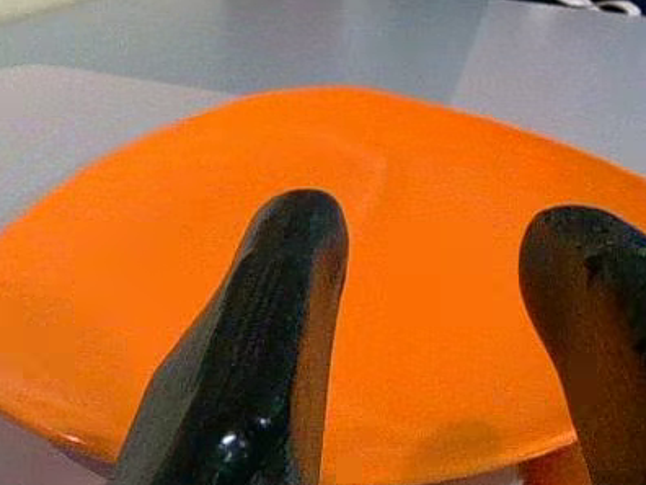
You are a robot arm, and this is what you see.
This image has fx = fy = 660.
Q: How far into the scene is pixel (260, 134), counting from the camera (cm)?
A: 30.4 centimetres
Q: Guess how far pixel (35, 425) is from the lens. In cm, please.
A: 15.1 centimetres
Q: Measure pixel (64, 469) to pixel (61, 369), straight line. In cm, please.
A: 2.8 centimetres
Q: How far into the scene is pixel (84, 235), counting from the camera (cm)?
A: 22.9 centimetres
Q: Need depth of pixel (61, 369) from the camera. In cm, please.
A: 17.3 centimetres
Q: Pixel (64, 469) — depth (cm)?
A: 15.4 centimetres
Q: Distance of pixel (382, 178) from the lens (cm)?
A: 28.1 centimetres
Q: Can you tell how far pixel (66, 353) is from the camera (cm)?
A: 17.9 centimetres
